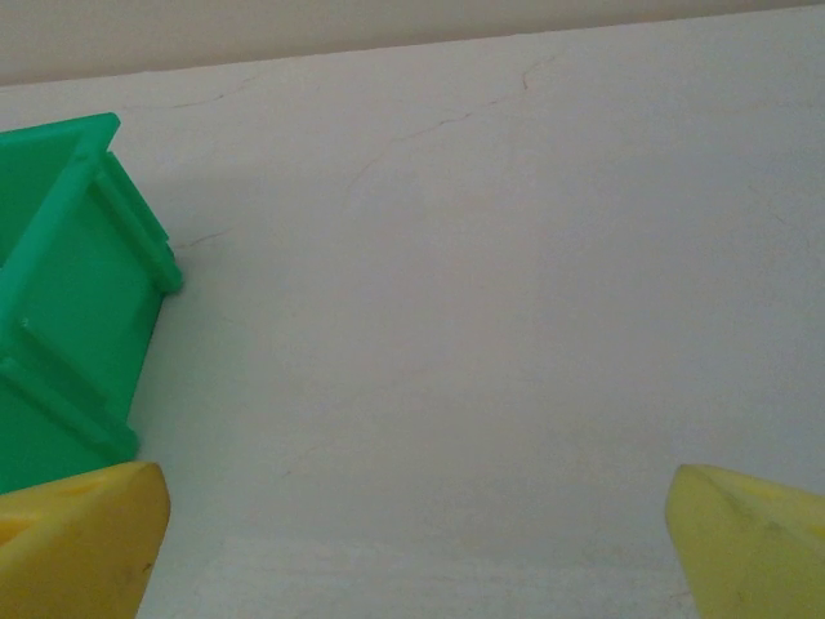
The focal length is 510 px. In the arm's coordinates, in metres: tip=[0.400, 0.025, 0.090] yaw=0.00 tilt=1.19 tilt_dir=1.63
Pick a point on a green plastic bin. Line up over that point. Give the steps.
Green plastic bin: at (87, 261)
Going straight down, the gripper lands at: (449, 589)
Offset right in the picture ≈ -0.130 m
Offset up in the picture ≈ 0.102 m
Picture right, in the arm's axes = (cos(yaw), sin(yaw)) = (cos(0.00), sin(0.00)) = (1.000, 0.000)
Picture up, in the arm's axes = (-sin(yaw), cos(yaw)) = (0.000, 1.000)
Move = offset right · picture right + offset up · picture up = -0.130 · (1.000, 0.000) + 0.102 · (0.000, 1.000) = (-0.130, 0.102) m
Target = tip + move = (0.400, 0.025) + (-0.130, 0.102) = (0.270, 0.127) m
Distance to move = √((-0.130)² + 0.102²) = 0.165 m
Already lined up (within 0.02 m)? 0.165 ≥ 0.02, so no
